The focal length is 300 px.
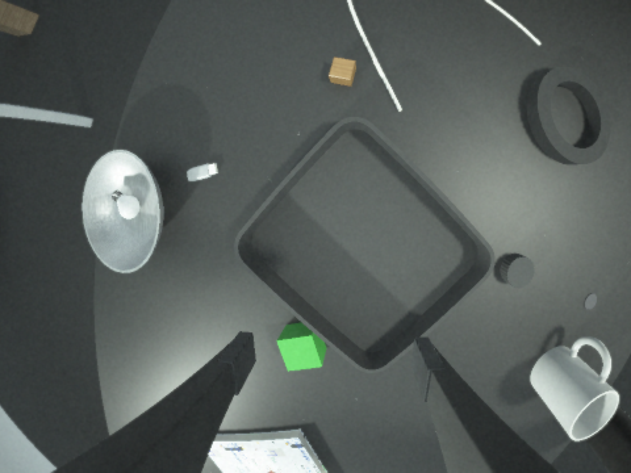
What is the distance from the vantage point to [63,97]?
1138 millimetres

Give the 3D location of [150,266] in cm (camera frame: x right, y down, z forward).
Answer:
(-21.3, 3.7, 34.9)

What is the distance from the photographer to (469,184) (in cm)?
27.0

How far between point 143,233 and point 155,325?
12.6cm

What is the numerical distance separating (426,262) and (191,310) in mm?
281

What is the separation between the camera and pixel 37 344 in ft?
5.005

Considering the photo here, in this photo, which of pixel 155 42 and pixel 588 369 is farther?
pixel 155 42

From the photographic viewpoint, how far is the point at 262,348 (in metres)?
0.339

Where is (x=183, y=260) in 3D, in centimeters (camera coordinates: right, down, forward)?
(-15.8, 2.9, 33.8)

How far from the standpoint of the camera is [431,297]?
0.957 ft

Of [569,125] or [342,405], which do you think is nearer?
[569,125]

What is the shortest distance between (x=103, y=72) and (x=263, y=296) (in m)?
1.503

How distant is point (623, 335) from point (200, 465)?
51.7cm

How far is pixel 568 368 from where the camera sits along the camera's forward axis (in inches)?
9.14

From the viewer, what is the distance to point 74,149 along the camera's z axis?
115.9cm

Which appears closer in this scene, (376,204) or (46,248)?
(376,204)

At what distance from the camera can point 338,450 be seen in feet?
1.151
